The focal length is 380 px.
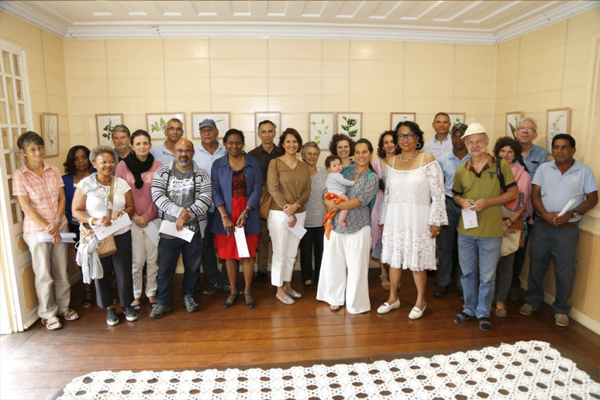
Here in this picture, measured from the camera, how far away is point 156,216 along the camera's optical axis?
12.5 ft

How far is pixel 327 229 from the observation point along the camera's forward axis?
377 cm

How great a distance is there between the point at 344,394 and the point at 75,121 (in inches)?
182

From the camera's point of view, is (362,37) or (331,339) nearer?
(331,339)

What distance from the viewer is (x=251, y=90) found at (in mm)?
5020

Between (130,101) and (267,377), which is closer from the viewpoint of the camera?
(267,377)

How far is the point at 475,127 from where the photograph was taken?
10.9 feet

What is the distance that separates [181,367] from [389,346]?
167 centimetres

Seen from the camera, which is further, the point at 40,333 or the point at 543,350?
the point at 40,333

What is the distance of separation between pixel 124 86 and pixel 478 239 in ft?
14.9

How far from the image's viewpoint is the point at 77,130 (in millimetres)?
4898

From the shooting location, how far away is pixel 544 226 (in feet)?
12.0

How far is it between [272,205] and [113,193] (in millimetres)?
1483

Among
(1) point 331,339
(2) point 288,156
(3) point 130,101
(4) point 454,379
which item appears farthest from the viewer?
(3) point 130,101

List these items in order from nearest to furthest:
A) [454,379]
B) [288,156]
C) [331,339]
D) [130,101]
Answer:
1. [454,379]
2. [331,339]
3. [288,156]
4. [130,101]

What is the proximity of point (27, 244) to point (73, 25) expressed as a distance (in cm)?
271

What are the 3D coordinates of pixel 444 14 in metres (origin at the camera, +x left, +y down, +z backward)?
(-1.69, -2.17, -4.46)

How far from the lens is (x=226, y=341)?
327cm

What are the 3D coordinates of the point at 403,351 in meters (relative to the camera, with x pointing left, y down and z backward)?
(-0.84, 1.23, -3.10)

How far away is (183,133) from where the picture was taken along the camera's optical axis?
4.55 meters

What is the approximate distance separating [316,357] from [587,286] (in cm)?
267

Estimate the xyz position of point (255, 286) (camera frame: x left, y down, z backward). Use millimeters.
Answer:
(535, 1036, -4555)

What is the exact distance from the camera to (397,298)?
153 inches
